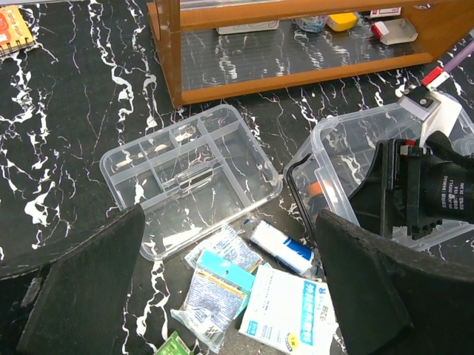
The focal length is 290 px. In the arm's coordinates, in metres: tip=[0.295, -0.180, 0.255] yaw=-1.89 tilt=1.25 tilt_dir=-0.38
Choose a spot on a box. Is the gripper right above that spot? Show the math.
Box: pixel (339, 144)
Going straight down, the gripper lands at: (200, 259)
Error right in the image: about 0.187 m
Error up in the image: about 0.159 m
Image right, in the arm's axes = (cos(yaw), sin(yaw)) = (cos(-1.89), sin(-1.89)) = (-0.314, -0.949)
Image up, in the arm's axes = (-sin(yaw), cos(yaw)) = (0.949, -0.314)
Move = error right * image right + error up * image up = 0.187 * (-0.314, -0.949) + 0.159 * (0.949, -0.314) = (0.092, -0.227) m
Goal = tip + move = (0.295, -0.180) + (0.092, -0.227) = (0.387, -0.407) m
Length of the move = sqrt(0.092^2 + (-0.227)^2) = 0.245 m
Lined up (within 0.02 m)? 0.245 >= 0.02, so no
